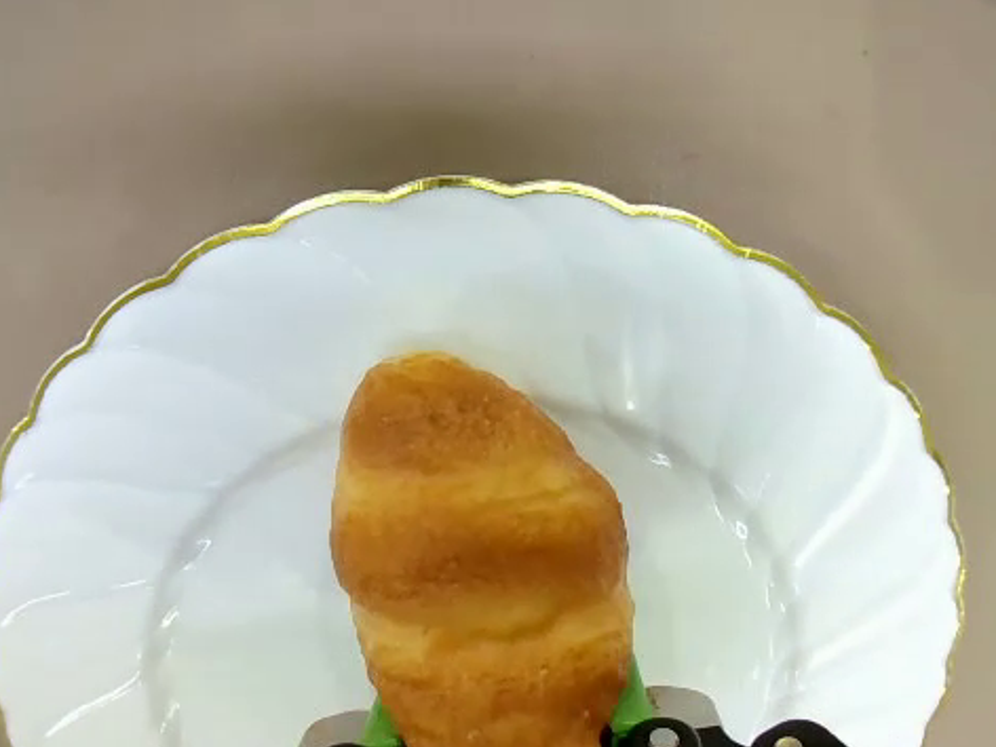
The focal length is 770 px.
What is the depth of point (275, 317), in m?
0.124
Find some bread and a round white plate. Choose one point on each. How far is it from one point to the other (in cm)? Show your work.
Bread: at (480, 539), depth ≈ 10.8 cm
Round white plate: at (161, 604), depth ≈ 14.7 cm
Gap across the image ≈ 6.6 cm
Depth gap = 14.7 - 10.8 = 3.9 cm
Distance = sqrt(gap across the image^2 + depth gap^2) = sqrt(6.6^2 + 3.9^2) = 7.7 cm
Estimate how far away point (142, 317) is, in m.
0.123
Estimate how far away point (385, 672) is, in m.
0.111
